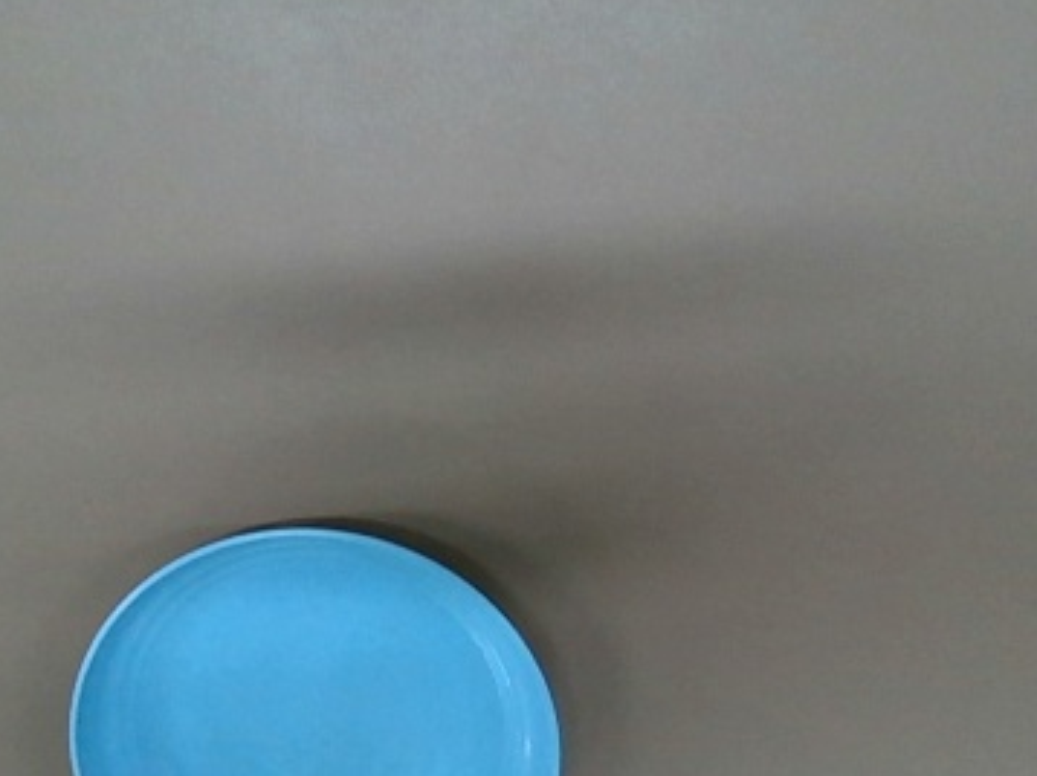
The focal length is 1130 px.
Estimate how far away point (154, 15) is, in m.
0.392
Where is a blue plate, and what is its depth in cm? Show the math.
Pixel: (314, 722)
Opposite edges: (73, 744), (557, 744)
Span in the image = 557 - 73 = 484 px
True span ≈ 19.6 cm
Distance from the camera = focal length * true span / span in the image = 1130 * 19.6 / 484 = 45.8 cm
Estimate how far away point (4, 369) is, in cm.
43.1
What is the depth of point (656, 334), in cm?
42.2
